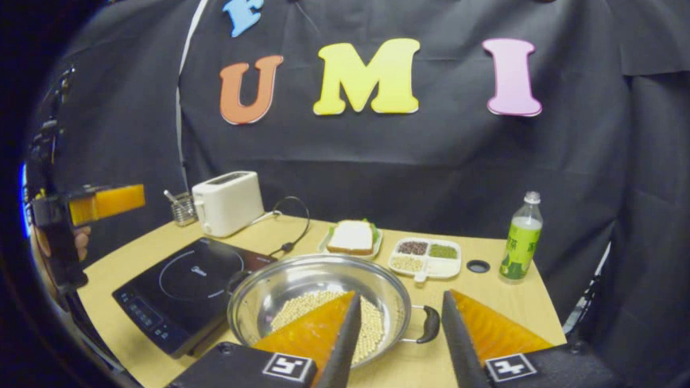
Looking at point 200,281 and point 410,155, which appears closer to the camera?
point 200,281

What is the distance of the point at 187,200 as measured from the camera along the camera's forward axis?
30.66 inches

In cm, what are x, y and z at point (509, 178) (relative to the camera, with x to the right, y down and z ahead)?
(49.4, -5.6, 65.3)

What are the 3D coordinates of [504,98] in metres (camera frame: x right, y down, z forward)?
(0.449, -0.328, 0.589)

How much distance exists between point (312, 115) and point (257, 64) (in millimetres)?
371

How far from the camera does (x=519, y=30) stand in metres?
0.49

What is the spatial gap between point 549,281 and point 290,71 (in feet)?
4.27

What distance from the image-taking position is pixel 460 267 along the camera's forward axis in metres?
0.48

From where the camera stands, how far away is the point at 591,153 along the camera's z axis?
49.6cm

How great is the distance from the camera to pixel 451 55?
622 millimetres

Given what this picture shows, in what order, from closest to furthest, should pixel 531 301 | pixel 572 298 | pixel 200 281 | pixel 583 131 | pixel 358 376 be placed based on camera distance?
pixel 358 376, pixel 531 301, pixel 200 281, pixel 583 131, pixel 572 298

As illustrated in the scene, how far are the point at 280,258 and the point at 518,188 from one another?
0.72 m

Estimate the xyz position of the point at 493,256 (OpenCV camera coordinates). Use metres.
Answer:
(0.345, 0.172, 0.513)

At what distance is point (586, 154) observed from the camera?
1.660 ft

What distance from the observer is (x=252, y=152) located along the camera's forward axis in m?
0.96

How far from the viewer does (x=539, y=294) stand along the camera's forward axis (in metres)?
0.34

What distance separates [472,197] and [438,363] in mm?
591

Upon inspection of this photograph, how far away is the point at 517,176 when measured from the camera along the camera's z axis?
641 millimetres

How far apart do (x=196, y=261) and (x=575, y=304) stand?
1288 millimetres

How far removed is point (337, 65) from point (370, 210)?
57.9 centimetres

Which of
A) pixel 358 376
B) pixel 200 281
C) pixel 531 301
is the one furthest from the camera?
pixel 200 281

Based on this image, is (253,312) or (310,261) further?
(310,261)

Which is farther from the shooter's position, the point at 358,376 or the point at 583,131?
the point at 583,131
